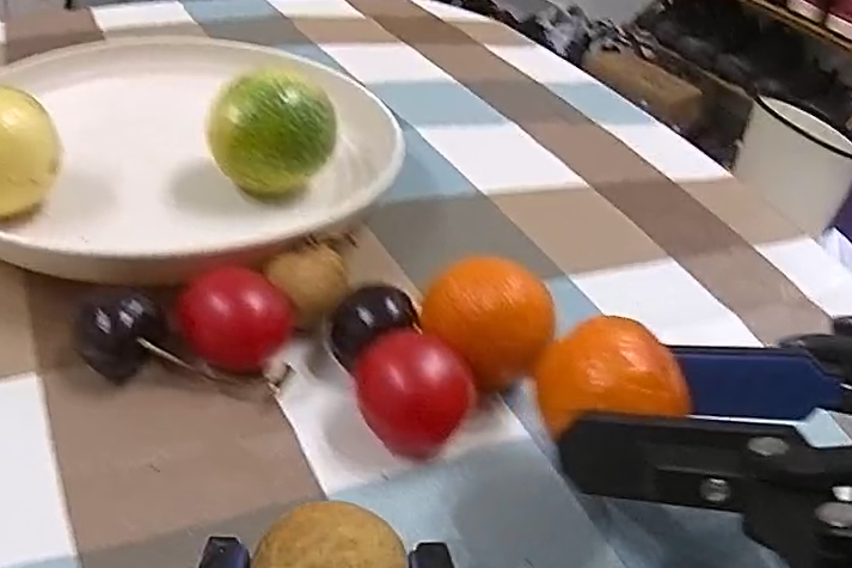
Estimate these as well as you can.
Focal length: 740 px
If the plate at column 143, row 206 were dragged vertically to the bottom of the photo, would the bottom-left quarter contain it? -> yes
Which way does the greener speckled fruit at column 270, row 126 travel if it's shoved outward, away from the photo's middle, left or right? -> left
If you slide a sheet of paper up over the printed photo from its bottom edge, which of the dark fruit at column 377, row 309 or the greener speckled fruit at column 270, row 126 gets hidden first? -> the dark fruit
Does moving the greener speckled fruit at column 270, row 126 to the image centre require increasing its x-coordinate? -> yes
